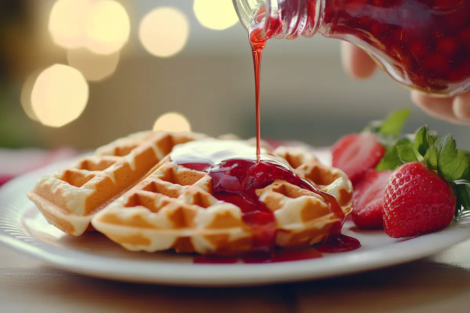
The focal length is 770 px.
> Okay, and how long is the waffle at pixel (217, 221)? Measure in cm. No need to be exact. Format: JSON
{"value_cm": 12}
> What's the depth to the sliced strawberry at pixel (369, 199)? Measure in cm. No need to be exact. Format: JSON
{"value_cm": 40}
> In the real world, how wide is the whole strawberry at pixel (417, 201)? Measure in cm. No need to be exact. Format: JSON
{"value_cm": 3}
